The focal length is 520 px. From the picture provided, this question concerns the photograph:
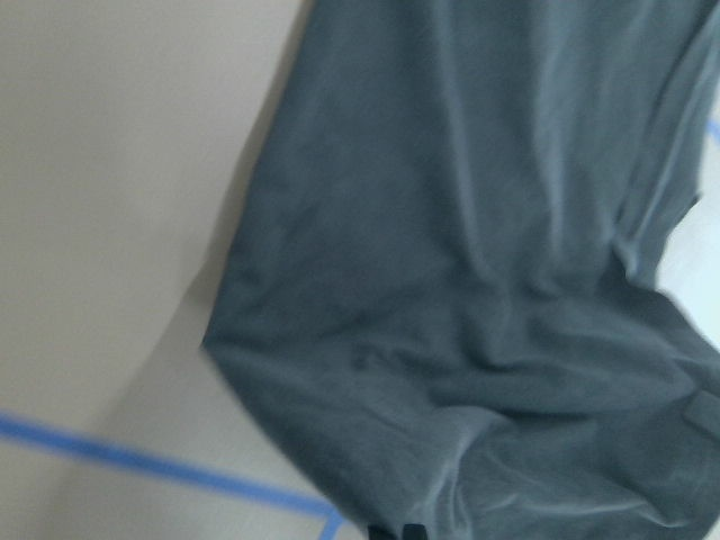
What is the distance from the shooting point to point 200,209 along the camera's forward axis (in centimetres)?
26.2

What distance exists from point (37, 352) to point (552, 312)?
290mm

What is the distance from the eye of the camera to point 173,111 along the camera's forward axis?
9.87 inches

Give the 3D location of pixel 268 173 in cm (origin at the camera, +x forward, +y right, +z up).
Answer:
(27.1, -4.8, 5.1)

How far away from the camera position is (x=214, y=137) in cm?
26.0

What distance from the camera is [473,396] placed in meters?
0.302

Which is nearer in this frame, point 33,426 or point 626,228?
point 33,426

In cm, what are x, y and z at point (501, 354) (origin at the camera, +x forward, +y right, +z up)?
(31.4, 8.4, -4.9)

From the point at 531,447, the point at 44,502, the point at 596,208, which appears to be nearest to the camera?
the point at 44,502

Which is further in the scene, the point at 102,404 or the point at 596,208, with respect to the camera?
the point at 596,208

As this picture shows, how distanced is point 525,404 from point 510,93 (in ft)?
0.609

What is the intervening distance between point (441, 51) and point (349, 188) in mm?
93

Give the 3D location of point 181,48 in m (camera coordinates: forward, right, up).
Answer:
(0.248, -0.085, 0.106)

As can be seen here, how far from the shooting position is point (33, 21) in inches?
8.60

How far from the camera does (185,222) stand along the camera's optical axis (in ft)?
0.853

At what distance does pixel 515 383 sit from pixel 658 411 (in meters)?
0.107

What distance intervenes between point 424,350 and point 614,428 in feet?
0.462

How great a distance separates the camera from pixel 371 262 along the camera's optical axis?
0.292m

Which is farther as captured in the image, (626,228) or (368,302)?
(626,228)

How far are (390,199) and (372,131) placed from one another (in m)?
0.039

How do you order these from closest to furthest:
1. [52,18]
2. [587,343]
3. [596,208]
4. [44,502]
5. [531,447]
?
[52,18]
[44,502]
[531,447]
[587,343]
[596,208]

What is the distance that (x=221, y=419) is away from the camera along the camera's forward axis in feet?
0.919

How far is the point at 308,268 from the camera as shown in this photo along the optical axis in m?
0.280
